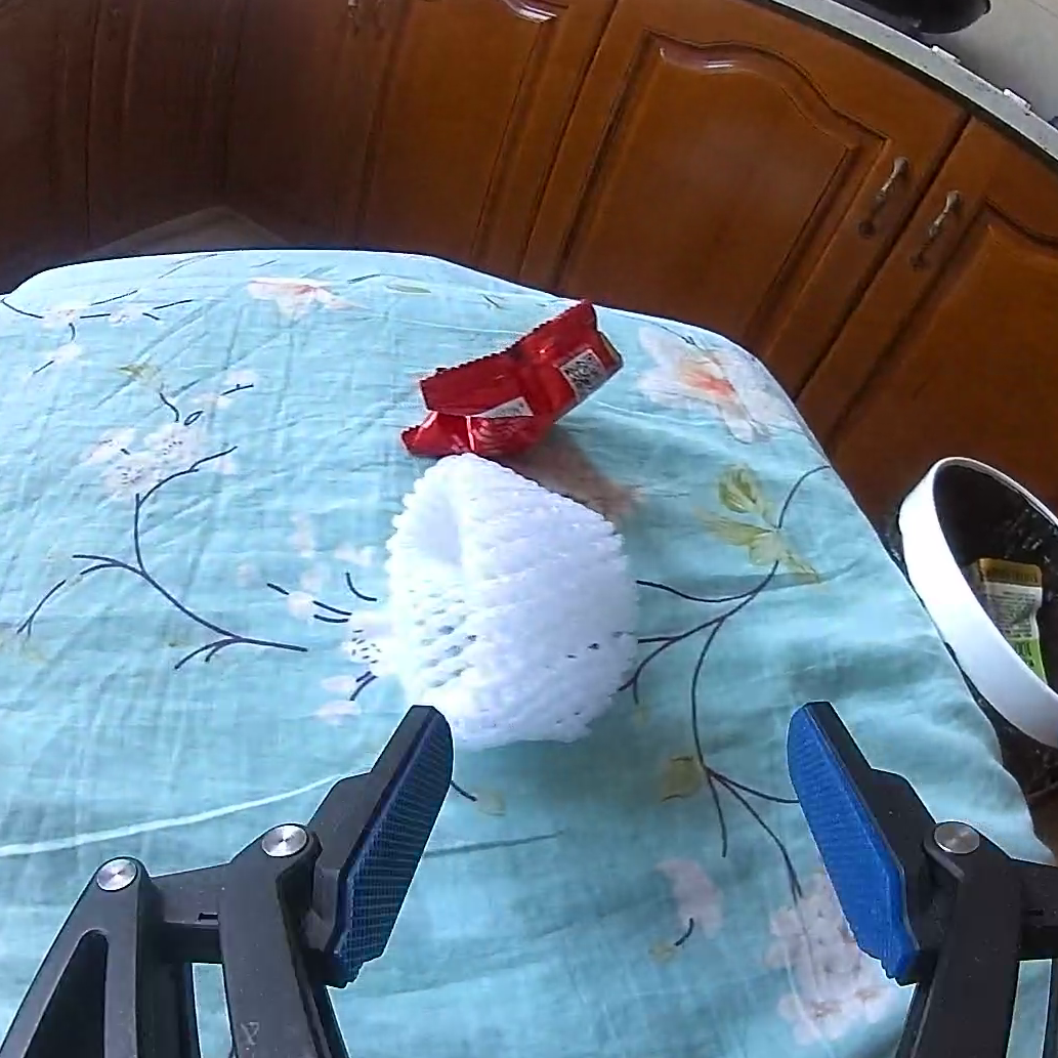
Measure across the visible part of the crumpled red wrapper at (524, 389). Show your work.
Real span ≈ 9.3 cm
Edge pixels: (405, 447), (613, 347)
Apparent span = √((613 - 405)² + (447 - 347)²) = 231 px
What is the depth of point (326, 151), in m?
0.91
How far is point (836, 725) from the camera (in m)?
0.11
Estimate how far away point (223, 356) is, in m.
0.24
